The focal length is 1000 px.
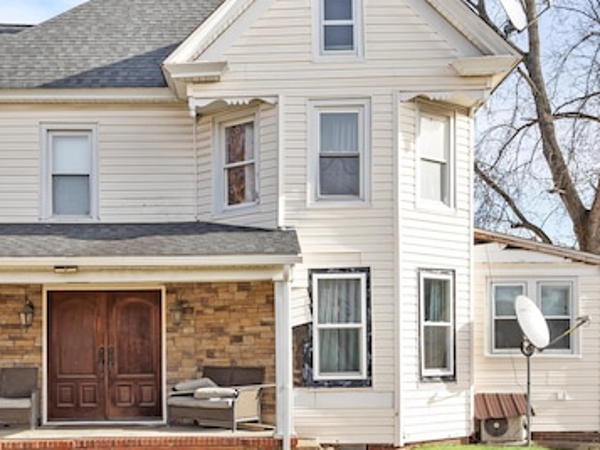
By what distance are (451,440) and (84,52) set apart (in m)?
8.48

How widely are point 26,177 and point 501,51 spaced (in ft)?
24.6

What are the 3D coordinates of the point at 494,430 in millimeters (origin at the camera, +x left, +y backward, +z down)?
(-2992, -15656, 3159)

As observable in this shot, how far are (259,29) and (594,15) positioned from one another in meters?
12.5

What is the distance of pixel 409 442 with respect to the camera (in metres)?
14.7

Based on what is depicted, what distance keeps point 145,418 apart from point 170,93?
16.4ft

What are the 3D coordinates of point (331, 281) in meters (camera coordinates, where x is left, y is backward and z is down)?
(-0.46, -14.64, 0.82)

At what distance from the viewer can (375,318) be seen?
14603mm

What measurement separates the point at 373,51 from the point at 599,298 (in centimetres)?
548

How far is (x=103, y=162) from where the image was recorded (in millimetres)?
15586

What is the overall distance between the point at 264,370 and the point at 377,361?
169 cm

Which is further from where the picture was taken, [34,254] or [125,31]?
[125,31]

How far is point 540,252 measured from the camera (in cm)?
1630

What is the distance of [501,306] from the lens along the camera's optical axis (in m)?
16.1

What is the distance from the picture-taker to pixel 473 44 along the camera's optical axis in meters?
14.8

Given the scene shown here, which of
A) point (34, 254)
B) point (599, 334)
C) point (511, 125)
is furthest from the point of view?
point (511, 125)

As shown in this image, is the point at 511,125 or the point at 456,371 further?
the point at 511,125

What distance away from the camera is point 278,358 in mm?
13339

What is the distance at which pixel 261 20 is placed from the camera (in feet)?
48.3

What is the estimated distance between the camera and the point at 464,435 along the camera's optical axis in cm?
1538

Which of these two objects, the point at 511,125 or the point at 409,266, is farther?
the point at 511,125

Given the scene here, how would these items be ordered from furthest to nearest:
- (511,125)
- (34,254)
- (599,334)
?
(511,125)
(599,334)
(34,254)

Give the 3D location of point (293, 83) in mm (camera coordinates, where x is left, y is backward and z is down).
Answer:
(100, -14637, -2088)
